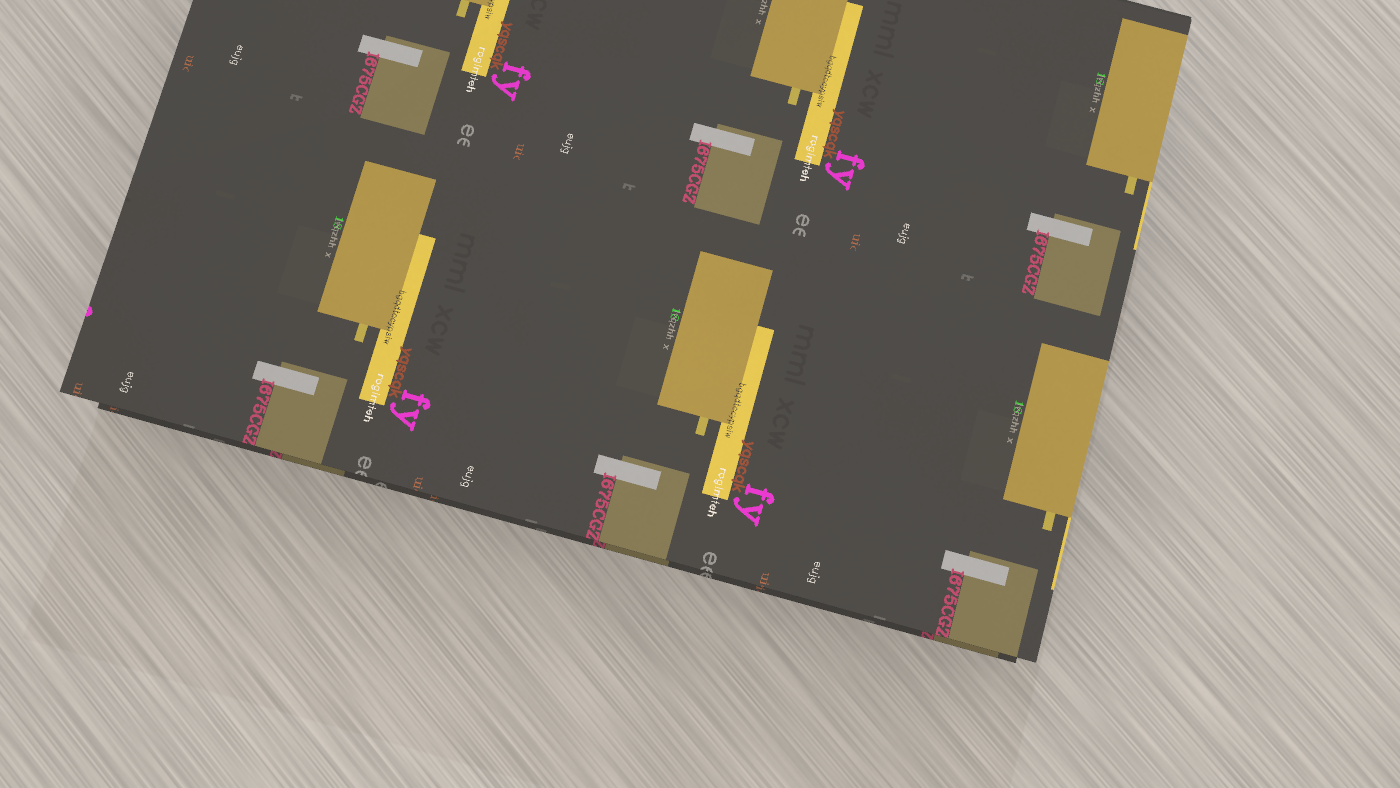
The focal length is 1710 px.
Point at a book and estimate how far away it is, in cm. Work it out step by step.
Position in the image: (660, 274)
Edge pixels: (161, 92), (1113, 342)
Apparent size = √((1113 - 161)² + (342 - 92)²) = 984 px
True size ≈ 19.3 cm
Distance = focal length × true size / apparent size = 1710 × 19.3 / 984 = 33.5 cm
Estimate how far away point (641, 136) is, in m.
0.336
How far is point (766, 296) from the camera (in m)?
0.331
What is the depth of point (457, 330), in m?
0.330
